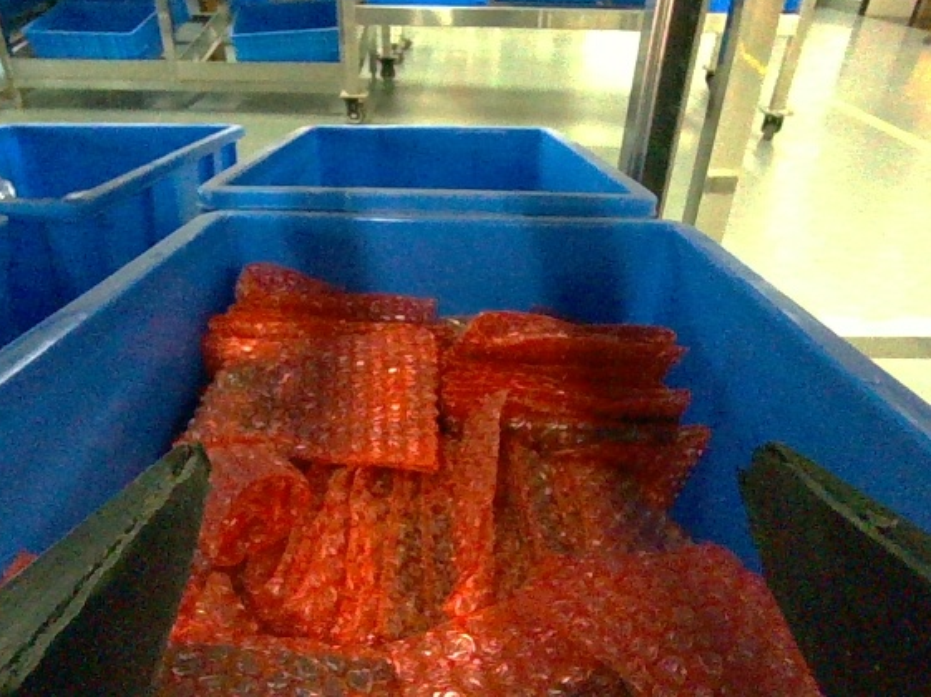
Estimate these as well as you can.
**Question:** Lateral shift needed to align the end effector with the blue bin at <17, 414>? Reply in plain English.
**Answer:** I'd say 16.0 cm to the left.

**Question:** How much more must the gripper move forward for its fingers to be level with the blue bin at <17, 414>? Reply in plain English.
**Answer:** Something like 11.7 cm.

